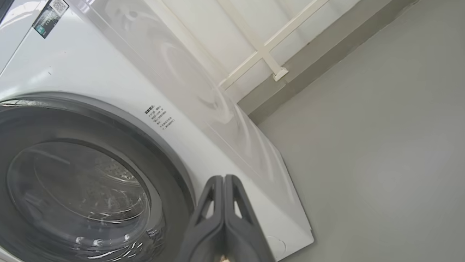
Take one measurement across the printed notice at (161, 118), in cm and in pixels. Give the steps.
Actual size ≈ 4.6 cm
Opposite edges: (149, 106), (169, 125)
Size in the image = √((169 - 149)² + (125 - 106)²) = 28 px
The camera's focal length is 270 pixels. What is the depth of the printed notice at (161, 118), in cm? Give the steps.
Distance from the camera = focal length × actual size / size in the image = 270 × 4.6 / 28 = 44.4 cm
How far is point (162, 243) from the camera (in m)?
0.593
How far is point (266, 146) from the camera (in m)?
0.867
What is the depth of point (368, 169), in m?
0.694
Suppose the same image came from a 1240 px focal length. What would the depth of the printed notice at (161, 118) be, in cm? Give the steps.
Distance from the camera = focal length × actual size / size in the image = 1240 × 4.6 / 28 = 203.7 cm
